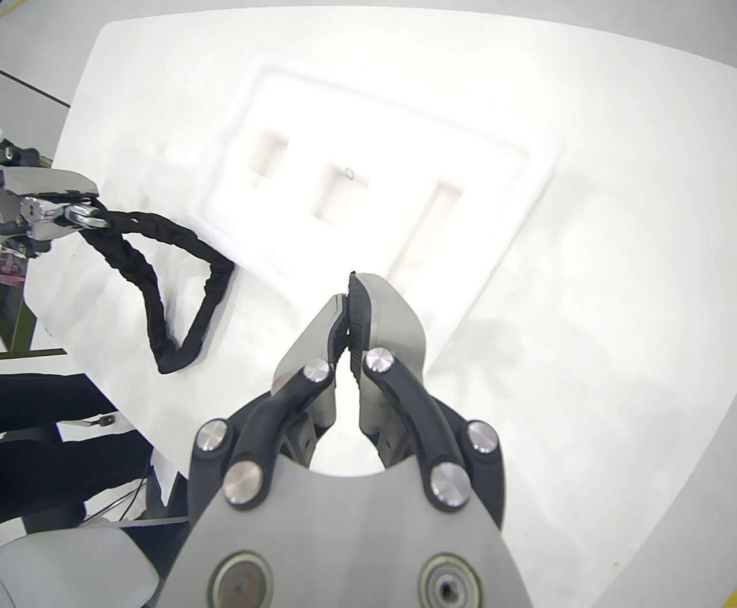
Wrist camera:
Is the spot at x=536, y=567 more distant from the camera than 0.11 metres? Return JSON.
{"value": true}
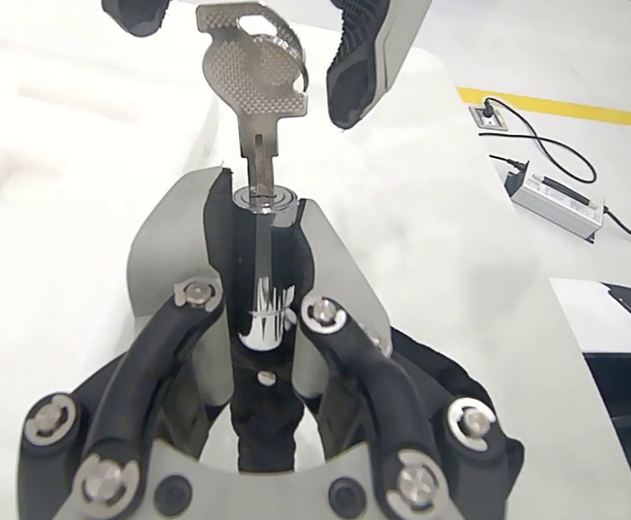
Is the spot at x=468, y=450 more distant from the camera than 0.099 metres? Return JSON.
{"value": false}
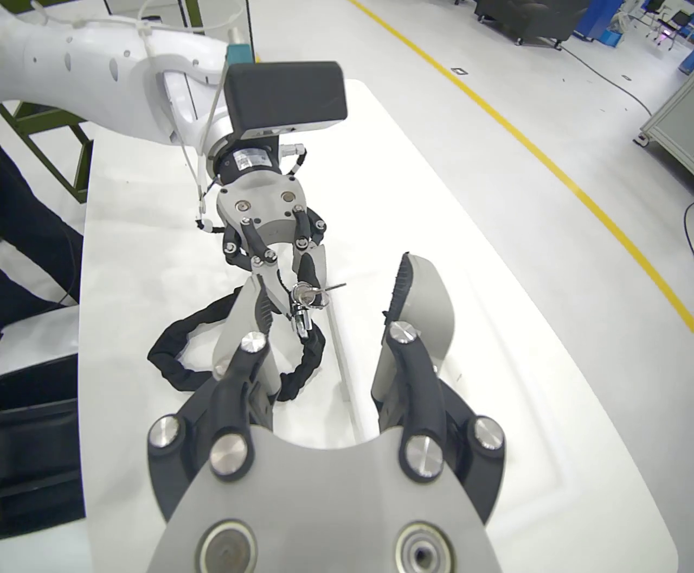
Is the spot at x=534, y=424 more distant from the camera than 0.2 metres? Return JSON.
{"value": true}
